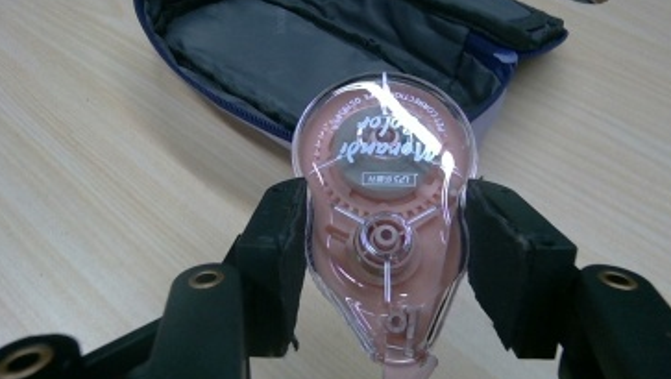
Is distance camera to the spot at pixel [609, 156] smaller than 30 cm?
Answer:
yes
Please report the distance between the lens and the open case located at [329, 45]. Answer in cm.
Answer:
27.1 cm
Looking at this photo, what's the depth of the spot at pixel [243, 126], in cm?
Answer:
24.1 cm
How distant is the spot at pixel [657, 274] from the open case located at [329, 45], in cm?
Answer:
23.1 cm
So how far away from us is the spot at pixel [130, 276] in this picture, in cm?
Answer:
19.2 cm
